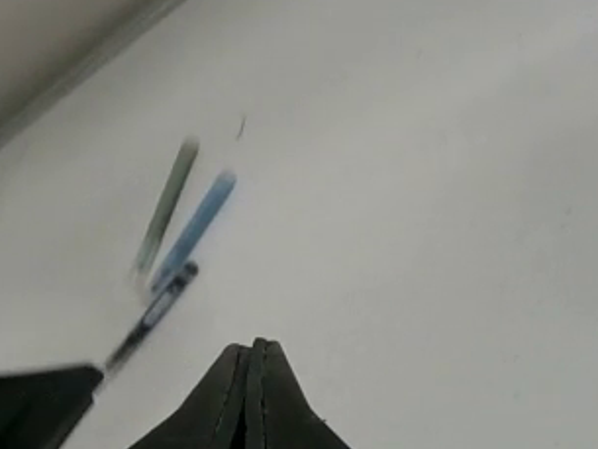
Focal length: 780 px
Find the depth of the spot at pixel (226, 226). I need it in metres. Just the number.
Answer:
0.530
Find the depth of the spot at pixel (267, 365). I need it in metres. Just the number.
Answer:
0.129
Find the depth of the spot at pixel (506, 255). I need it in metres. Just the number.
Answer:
0.384
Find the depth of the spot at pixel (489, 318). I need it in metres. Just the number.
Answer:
0.382
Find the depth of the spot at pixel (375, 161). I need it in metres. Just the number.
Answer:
0.455
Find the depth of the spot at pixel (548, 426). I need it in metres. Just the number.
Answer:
0.349
